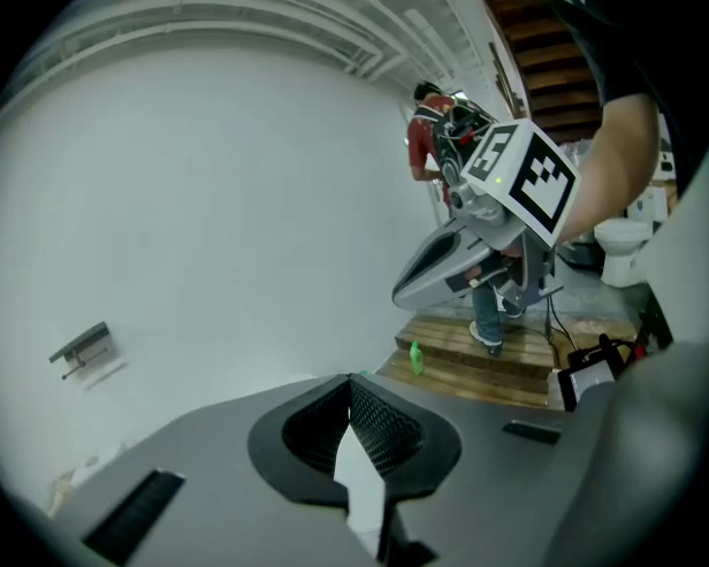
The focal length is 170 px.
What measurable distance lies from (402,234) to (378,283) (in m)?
0.513

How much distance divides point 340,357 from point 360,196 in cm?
101.2

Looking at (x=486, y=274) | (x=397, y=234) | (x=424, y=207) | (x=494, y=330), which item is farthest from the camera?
(x=424, y=207)

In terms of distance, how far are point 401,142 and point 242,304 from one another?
1.979 metres

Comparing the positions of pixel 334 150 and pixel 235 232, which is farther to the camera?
pixel 334 150

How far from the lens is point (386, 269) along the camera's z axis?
4.022 ft

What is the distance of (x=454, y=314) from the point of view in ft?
4.104

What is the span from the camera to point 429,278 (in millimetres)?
146

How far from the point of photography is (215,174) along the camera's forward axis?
0.535 metres

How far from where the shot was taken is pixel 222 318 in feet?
1.872

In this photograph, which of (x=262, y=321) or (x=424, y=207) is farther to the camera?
(x=424, y=207)

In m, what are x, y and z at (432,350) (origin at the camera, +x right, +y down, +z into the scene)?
(0.527, 0.451, 1.083)

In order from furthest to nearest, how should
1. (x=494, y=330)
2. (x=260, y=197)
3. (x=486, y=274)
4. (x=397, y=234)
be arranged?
(x=397, y=234) → (x=494, y=330) → (x=260, y=197) → (x=486, y=274)

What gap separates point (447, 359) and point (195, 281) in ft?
4.584

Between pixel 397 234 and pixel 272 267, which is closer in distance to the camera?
pixel 272 267

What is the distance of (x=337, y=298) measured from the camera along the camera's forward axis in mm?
945

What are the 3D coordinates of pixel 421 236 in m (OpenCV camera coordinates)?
(0.655, -0.460, 1.610)

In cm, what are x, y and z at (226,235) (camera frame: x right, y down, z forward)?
(-50.7, -19.4, 58.4)

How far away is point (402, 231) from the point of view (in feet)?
4.511

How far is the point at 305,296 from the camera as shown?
816 millimetres

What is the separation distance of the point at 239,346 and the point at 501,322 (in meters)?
1.506

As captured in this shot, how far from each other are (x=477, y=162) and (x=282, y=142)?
0.989 meters

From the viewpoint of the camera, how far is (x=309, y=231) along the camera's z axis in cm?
83.3
